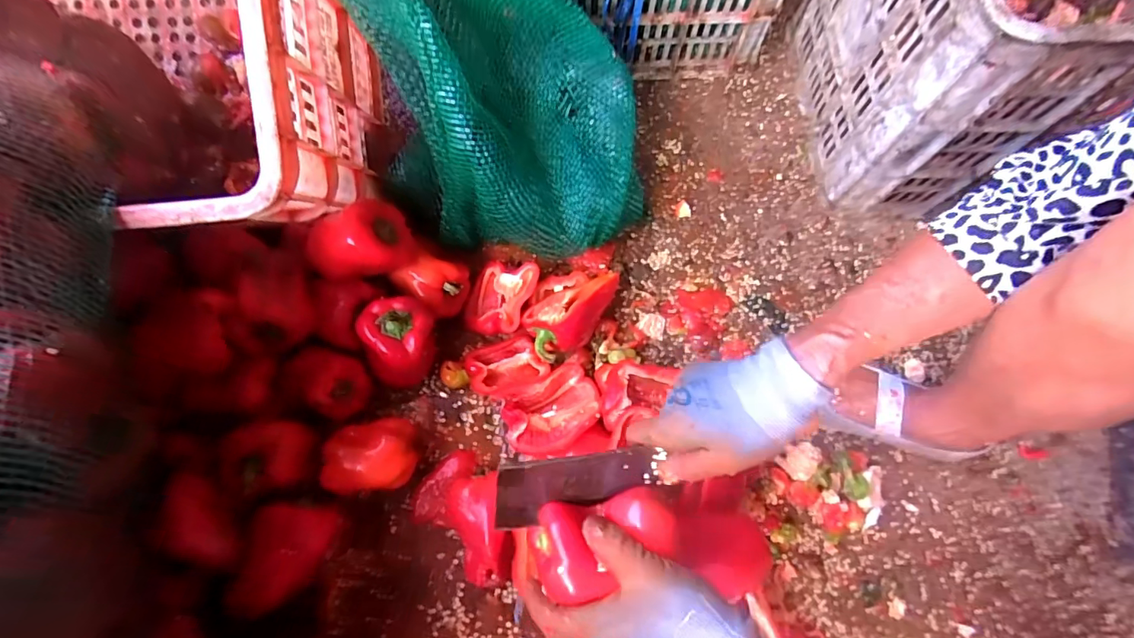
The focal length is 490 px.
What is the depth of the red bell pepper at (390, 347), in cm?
53.4
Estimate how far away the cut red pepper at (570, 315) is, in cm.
57.8
